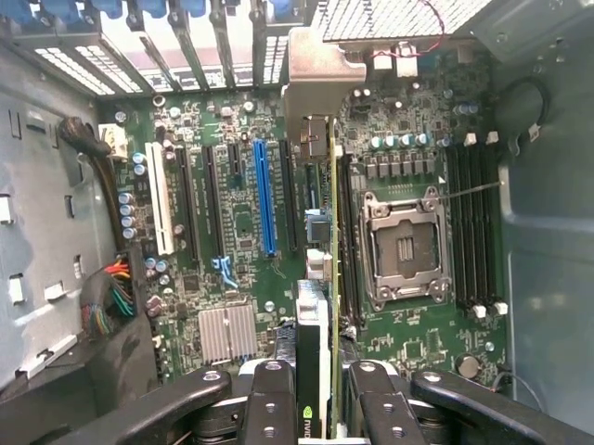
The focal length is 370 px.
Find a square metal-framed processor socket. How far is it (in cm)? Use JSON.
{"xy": [403, 247], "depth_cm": 31.4}
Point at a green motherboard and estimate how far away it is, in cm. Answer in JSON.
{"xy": [232, 222], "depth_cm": 29.9}
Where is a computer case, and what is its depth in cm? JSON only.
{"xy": [539, 233], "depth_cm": 28.5}
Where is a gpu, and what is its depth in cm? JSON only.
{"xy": [311, 353], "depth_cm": 12.1}
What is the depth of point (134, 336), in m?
0.242
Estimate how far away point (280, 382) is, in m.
0.098
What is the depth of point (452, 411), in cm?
9.2
